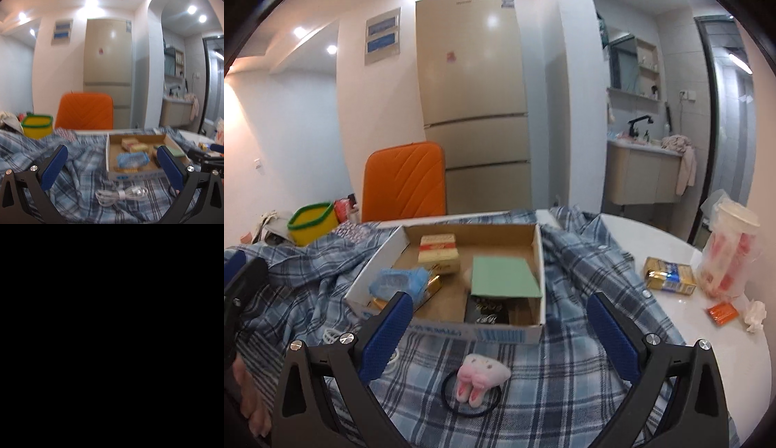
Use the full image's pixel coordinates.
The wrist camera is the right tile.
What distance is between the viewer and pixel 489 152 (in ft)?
3.290

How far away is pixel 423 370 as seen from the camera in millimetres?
172

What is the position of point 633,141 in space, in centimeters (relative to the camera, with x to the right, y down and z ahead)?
(88.4, -60.0, 111.3)

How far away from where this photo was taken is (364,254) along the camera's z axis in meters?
0.341

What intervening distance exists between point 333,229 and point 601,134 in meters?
1.298

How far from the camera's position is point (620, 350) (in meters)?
0.066

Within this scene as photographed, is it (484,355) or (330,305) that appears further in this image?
(330,305)

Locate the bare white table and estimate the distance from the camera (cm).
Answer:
[673,241], 33.0 cm

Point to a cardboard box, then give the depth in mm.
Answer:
(445,331), 196 mm

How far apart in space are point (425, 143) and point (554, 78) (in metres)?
1.086

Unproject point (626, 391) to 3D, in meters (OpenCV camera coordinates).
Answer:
(0.118, 0.149, 0.129)

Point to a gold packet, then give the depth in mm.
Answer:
(669, 276), 221 mm

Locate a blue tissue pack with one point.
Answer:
(400,281)

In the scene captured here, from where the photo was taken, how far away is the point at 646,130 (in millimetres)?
1346

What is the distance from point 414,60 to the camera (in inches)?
42.01

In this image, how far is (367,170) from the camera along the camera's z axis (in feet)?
1.889

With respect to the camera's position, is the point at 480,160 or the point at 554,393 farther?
the point at 480,160

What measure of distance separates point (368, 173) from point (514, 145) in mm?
692

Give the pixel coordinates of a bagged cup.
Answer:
(730, 249)

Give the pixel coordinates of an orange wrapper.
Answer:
(723, 312)

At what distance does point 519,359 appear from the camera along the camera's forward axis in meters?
0.184

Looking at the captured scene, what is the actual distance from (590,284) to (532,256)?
0.353 ft

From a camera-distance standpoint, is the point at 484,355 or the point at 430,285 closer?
the point at 484,355
